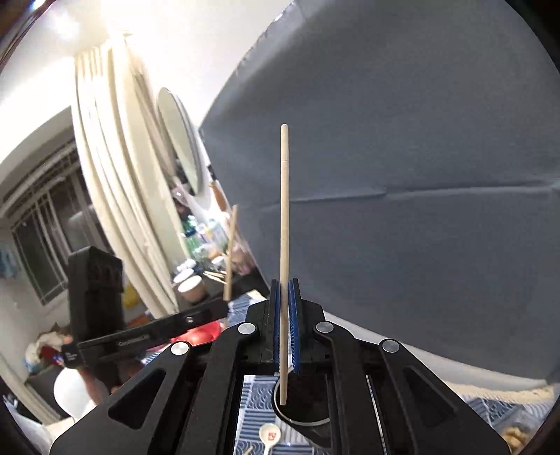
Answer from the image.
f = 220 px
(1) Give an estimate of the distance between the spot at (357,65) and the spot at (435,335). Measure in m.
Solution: About 0.393 meters apart.
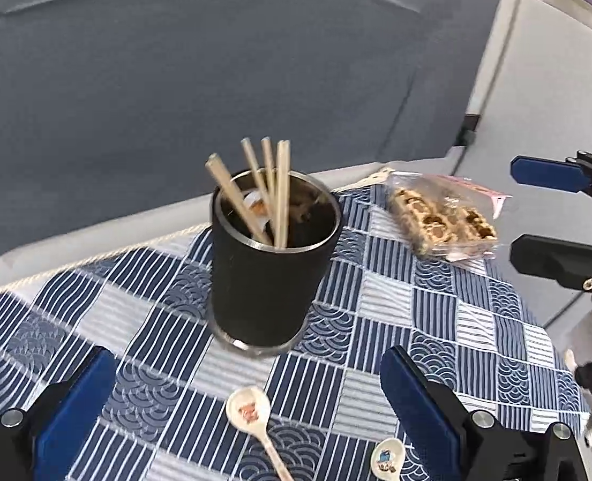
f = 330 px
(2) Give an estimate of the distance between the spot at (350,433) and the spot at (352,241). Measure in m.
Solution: About 0.267 meters apart.
